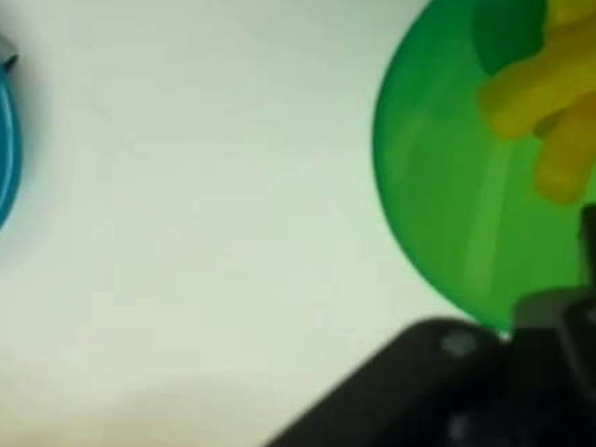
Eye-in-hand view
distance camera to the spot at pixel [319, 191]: 0.264 m.
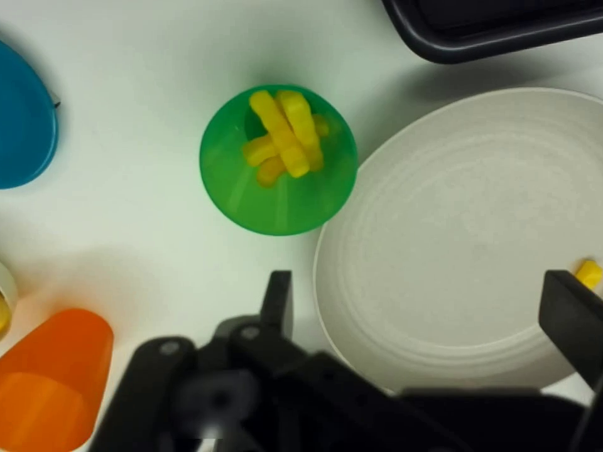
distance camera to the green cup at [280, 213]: 0.262 m.
